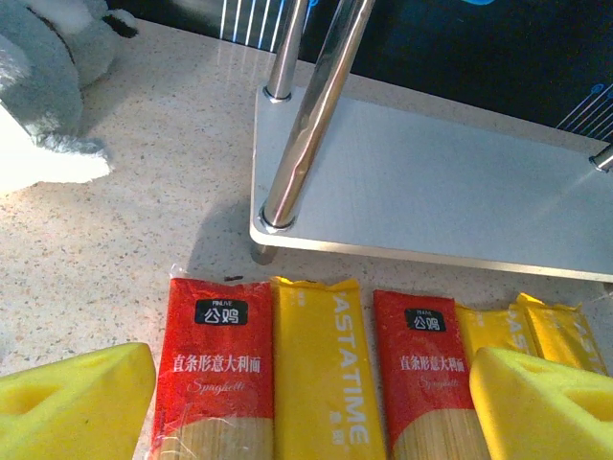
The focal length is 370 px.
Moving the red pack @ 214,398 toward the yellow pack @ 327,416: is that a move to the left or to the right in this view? Right.
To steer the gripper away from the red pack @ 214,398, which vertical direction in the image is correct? Up.
